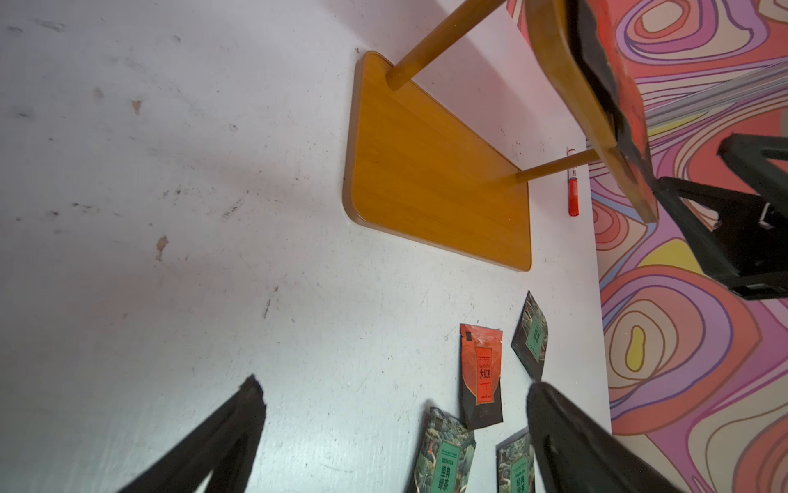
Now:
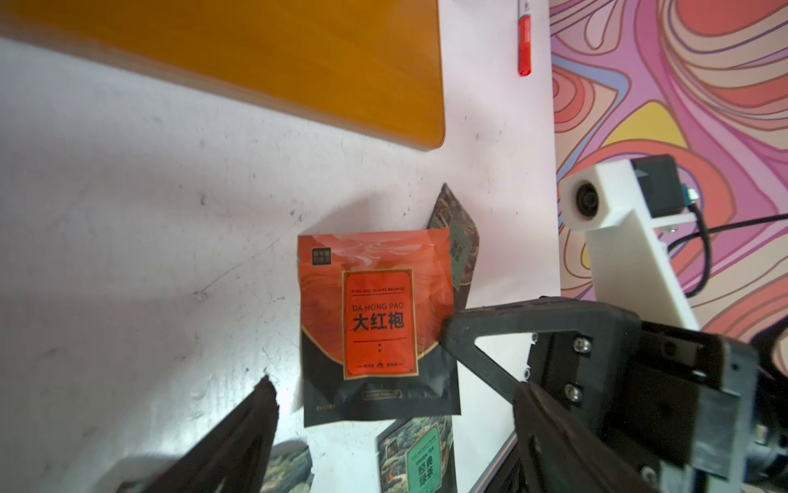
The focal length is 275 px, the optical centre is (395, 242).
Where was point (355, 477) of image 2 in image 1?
[487, 464]
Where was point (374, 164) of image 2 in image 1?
[499, 280]
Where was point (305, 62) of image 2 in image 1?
[483, 237]
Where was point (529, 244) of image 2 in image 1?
[580, 339]
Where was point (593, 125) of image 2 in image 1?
[628, 249]
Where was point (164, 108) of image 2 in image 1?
[444, 260]
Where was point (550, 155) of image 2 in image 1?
[594, 270]
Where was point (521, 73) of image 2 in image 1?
[571, 214]
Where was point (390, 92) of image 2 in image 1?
[509, 244]
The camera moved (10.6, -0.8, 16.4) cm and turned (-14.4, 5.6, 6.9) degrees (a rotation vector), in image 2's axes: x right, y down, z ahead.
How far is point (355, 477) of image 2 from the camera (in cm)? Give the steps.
Same point in image 1: (487, 464)
Lens distortion: small, but non-square pixels can throw off triangulation
Estimated depth: about 16.3 cm
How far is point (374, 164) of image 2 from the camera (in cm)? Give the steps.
Same point in image 1: (499, 280)
Lens distortion: small
Corrected for the turn = (499, 280) rotated by (14.4, -5.6, -6.9) degrees = (469, 200)
Shift in x = 469 - 374 = 95 px
Pixels from centre = 469 - 395 = 74 px
Depth = (focal length * move right - pixels from centre * move ahead) / shift = (275 * 10.6 - 74 * 16.4) / 95 = (2915 - 1213.6) / 95 = 1701.4 / 95 = 17.9 cm
